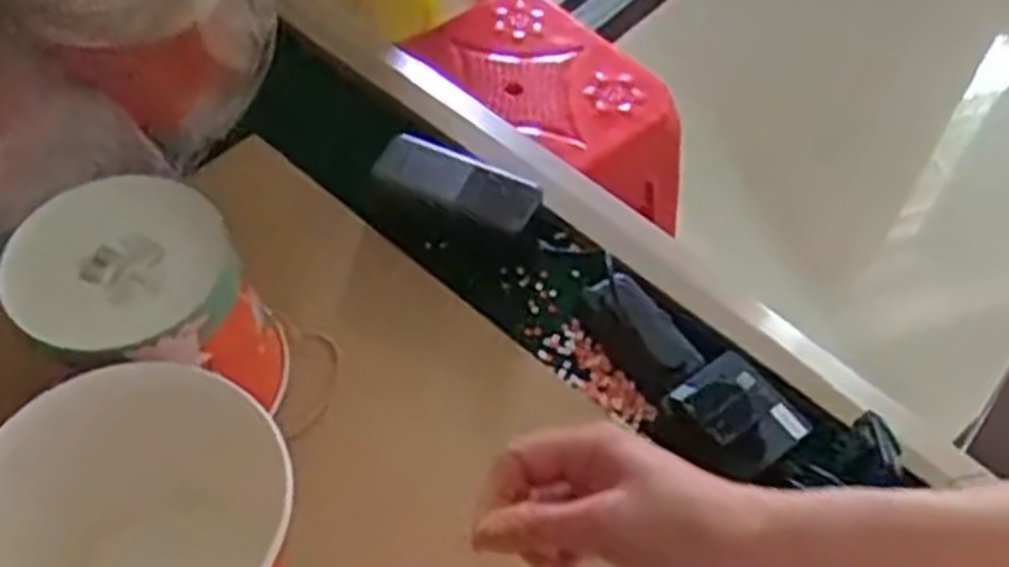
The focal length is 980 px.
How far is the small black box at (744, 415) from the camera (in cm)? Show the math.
Opposite edges: (685, 380), (771, 465)
Physical size ≈ 7.9 cm
Size in pixels = sqrt((771 - 685)^2 + (465 - 380)^2) = 121 px
Depth = focal length * physical size / size in pixels = 980 * 7.9 / 121 = 64.0 cm
